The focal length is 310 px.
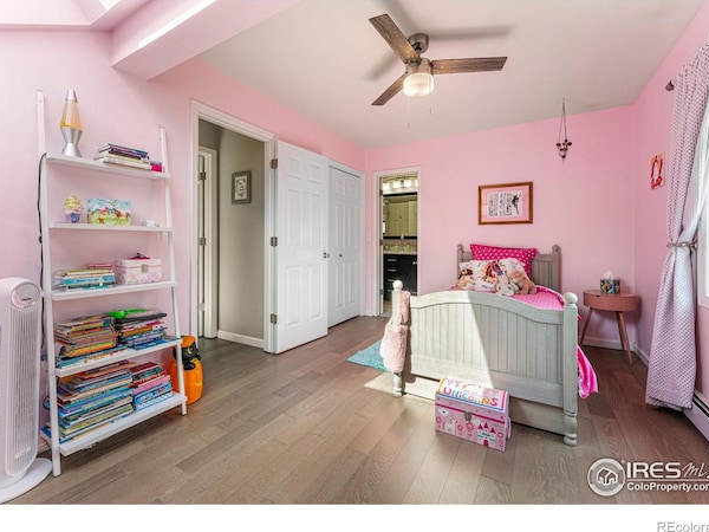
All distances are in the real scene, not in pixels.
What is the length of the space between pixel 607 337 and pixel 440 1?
11.6ft

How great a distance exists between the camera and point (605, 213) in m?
3.34

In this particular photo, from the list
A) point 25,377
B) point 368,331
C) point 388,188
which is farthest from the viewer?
point 388,188

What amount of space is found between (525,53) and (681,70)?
95cm

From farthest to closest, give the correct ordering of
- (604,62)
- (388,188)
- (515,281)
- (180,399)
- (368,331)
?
(388,188) > (368,331) > (515,281) > (604,62) > (180,399)

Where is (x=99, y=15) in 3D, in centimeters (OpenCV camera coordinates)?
(-137, -134, 167)

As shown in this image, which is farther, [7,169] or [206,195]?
[206,195]

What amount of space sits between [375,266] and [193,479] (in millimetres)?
3631

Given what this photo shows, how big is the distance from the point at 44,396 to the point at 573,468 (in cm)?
273

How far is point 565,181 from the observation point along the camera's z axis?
11.5ft

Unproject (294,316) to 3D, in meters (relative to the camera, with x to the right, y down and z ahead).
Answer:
(-0.63, 0.53, 3.26)

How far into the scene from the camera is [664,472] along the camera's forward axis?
1.47 metres

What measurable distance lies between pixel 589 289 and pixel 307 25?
367 centimetres

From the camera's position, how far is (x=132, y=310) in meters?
1.94

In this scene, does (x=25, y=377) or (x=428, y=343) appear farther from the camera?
(x=428, y=343)

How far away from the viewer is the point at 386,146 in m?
4.56

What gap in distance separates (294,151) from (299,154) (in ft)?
0.25

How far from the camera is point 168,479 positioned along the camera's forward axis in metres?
1.42

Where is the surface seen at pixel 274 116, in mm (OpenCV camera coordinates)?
(-803, -1501, 3128)

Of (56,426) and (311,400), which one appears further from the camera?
(311,400)

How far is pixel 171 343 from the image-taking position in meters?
1.94

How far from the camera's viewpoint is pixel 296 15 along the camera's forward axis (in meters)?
1.95

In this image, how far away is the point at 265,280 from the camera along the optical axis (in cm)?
315
